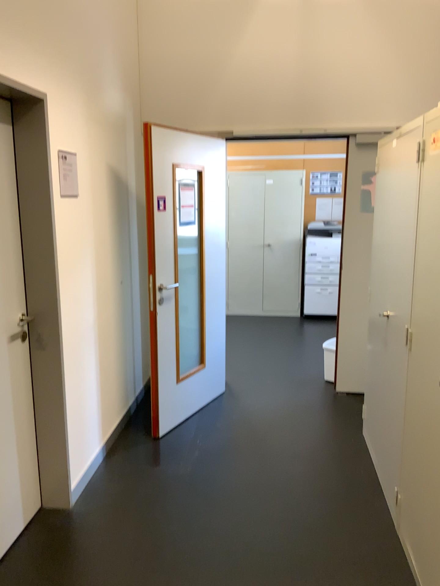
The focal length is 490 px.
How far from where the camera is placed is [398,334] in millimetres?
2215

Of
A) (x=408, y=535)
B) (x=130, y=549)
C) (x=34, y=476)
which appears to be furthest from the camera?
(x=34, y=476)

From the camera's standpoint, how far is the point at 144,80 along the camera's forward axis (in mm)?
3695

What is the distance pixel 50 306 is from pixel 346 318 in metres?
2.27

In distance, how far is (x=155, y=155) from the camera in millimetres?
3006

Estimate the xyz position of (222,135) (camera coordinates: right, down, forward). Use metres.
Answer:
(0.02, -1.13, 3.64)

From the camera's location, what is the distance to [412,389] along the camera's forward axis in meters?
2.07

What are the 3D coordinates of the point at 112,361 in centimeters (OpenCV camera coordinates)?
(-72, 51, 328)

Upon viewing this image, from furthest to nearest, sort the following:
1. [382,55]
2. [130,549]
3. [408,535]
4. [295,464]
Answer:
[382,55] > [295,464] > [130,549] > [408,535]

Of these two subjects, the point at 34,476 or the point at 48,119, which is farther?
the point at 34,476

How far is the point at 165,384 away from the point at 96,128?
1664 mm

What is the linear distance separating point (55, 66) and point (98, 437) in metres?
2.09

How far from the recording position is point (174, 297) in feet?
10.8

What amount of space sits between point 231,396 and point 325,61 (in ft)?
8.64

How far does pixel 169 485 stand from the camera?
2.70m

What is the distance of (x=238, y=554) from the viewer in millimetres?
2180

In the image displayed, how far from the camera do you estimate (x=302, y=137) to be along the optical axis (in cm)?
363

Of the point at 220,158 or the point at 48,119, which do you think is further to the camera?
the point at 220,158

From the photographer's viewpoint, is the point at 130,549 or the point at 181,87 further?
the point at 181,87

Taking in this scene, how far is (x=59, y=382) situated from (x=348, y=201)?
252cm

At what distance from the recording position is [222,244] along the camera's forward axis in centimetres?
378

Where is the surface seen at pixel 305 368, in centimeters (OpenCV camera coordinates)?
(81, 77, 459)

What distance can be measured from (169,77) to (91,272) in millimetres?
1791
